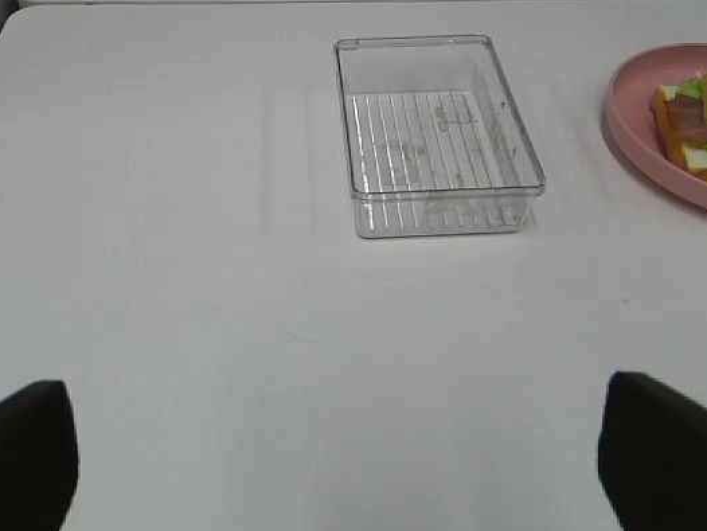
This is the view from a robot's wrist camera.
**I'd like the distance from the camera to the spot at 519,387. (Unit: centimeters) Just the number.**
41

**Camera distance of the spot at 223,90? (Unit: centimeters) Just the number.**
58

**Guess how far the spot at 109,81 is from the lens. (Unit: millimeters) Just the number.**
586

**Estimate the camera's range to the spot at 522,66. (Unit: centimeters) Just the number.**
62

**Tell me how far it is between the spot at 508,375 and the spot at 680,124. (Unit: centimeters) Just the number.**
26

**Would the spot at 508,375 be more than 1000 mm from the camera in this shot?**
No

